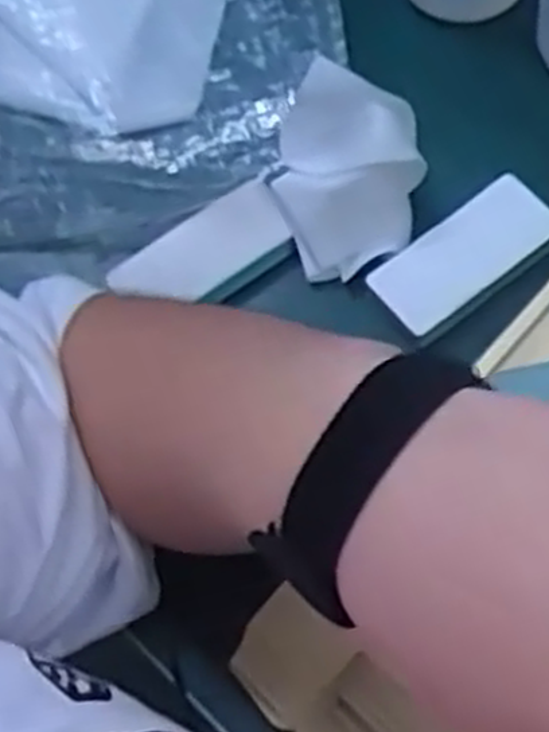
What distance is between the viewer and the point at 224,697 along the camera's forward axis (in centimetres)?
45.0

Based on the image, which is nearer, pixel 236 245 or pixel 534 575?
pixel 534 575

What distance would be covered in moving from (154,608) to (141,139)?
0.791ft

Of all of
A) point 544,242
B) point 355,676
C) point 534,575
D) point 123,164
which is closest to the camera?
point 534,575

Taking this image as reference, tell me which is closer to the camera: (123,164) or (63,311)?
(63,311)

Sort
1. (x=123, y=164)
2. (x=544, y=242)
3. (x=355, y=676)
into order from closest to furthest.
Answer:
(x=355, y=676), (x=544, y=242), (x=123, y=164)

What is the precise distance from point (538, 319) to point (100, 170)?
235mm

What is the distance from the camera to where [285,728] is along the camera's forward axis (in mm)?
432

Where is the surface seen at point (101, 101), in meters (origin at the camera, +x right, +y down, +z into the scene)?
(-0.090, -0.139, 0.569)

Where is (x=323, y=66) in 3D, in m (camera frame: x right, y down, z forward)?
(0.022, -0.134, 0.476)

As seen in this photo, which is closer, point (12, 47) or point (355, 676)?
point (355, 676)

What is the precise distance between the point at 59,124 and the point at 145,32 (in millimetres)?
80

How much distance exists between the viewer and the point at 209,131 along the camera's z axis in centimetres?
55.0

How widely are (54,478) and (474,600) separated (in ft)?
0.587

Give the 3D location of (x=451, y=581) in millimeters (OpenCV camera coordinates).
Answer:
(39, 48, 239)

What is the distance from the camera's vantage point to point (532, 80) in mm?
568

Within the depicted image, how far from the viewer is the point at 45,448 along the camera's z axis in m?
0.370

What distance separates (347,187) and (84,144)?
153 millimetres

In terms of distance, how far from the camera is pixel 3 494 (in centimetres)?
35.5

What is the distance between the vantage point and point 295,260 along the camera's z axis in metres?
0.527

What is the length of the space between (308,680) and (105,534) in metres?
0.092

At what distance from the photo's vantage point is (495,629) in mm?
233

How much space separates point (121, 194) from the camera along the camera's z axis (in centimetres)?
53.7
